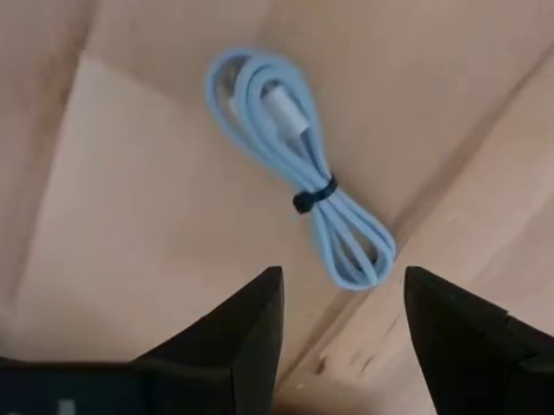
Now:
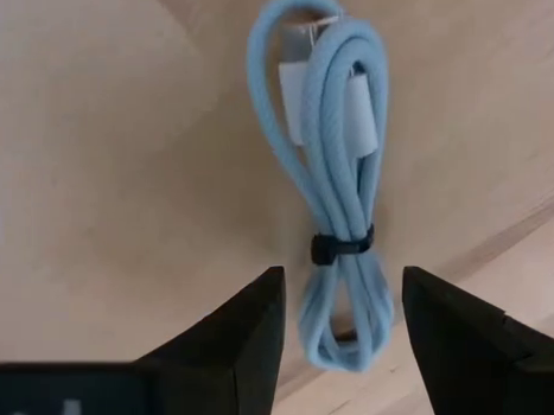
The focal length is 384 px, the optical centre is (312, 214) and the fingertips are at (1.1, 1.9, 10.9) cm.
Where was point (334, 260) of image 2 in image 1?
[313, 207]
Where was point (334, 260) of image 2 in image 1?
[313, 207]
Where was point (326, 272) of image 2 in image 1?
[313, 215]
